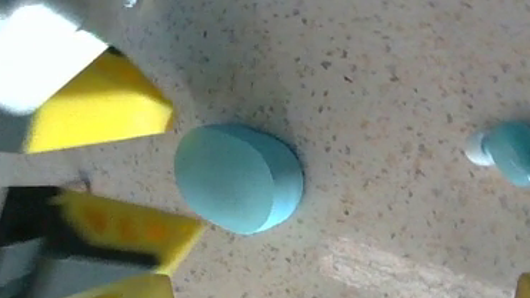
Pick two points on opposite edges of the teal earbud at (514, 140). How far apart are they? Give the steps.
Real size ≈ 1.8 cm
Endpoints: (500, 169), (525, 121)
Size in the image = √((525 − 500)² + (169 − 121)²) = 54 px
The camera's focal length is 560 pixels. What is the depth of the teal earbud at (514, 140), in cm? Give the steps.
Depth = focal length × real size ÷ size in the image = 560 × 1.8 ÷ 54 = 18.7 cm
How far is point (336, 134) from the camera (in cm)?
22.9
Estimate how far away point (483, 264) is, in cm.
19.7
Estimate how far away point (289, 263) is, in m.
0.248
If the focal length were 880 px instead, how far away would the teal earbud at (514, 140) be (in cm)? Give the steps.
Depth = focal length × real size ÷ size in the image = 880 × 1.8 ÷ 54 = 29.3 cm
